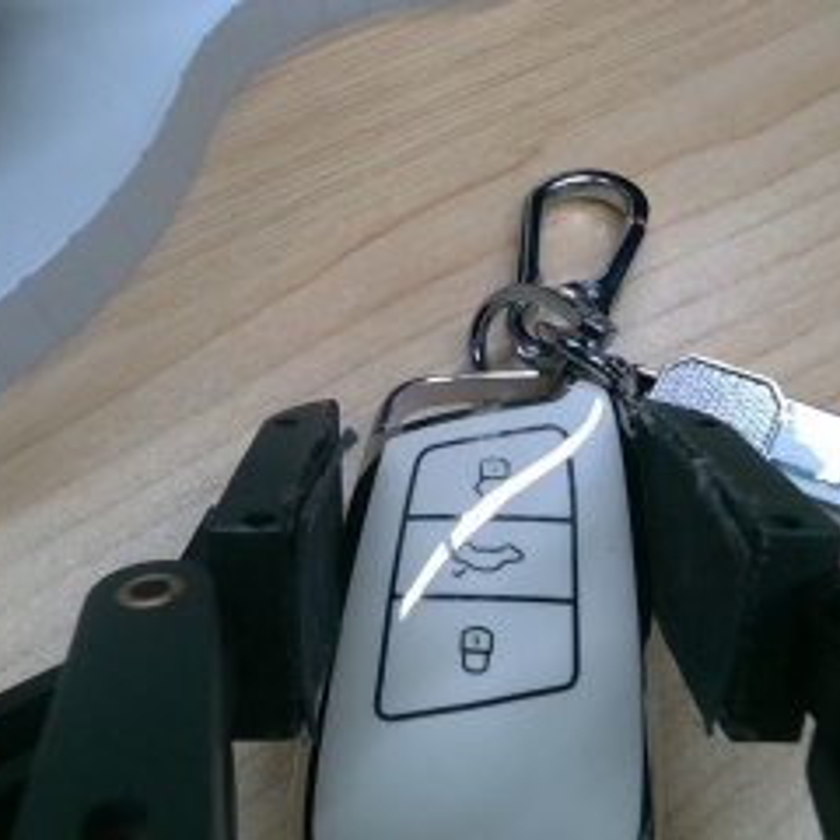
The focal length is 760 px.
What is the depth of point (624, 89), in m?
0.155
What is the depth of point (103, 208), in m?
0.122
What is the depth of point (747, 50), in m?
0.161
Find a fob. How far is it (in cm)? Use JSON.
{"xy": [481, 722], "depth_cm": 7.6}
